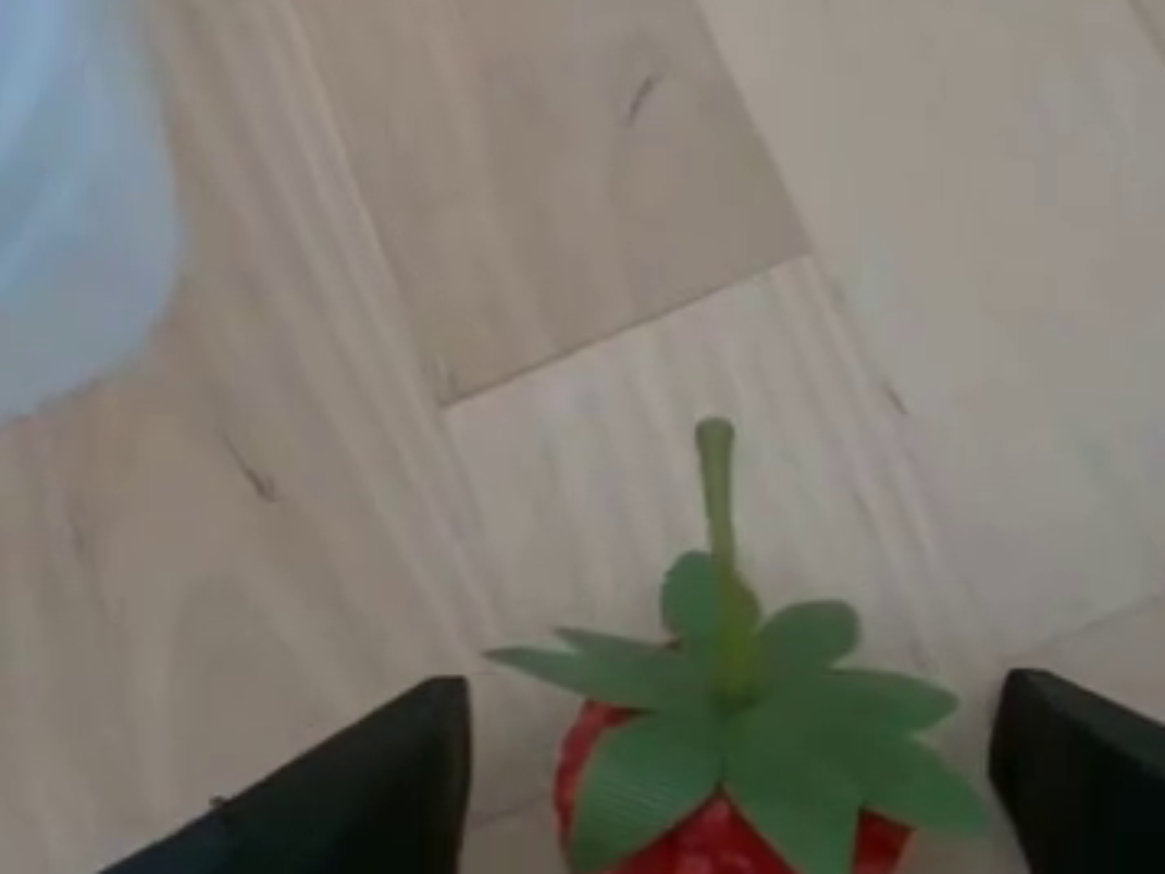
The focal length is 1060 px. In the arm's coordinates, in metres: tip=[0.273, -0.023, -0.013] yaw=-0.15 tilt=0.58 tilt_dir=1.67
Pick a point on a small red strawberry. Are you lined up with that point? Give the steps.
Small red strawberry: pixel (726, 843)
Where the gripper would land: (734, 714)
Gap right in the image ≈ 0.002 m
Gap up in the image ≈ -0.011 m
Image right, in the arm's axes = (cos(yaw), sin(yaw)) = (cos(-0.15), sin(-0.15)) = (0.989, -0.149)
Image up, in the arm's axes = (-sin(yaw), cos(yaw)) = (0.149, 0.989)
Move = gap right · image right + gap up · image up = 0.002 · (0.989, -0.149) + (-0.011) · (0.149, 0.989) = (0.000, -0.011) m
New position = tip + move = (0.273, -0.023) + (0.000, -0.011) = (0.273, -0.034) m
Distance to move = √(0.000² + (-0.011)²) = 0.011 m
Lined up (within 0.02 m)? 0.011 < 0.02, so yes
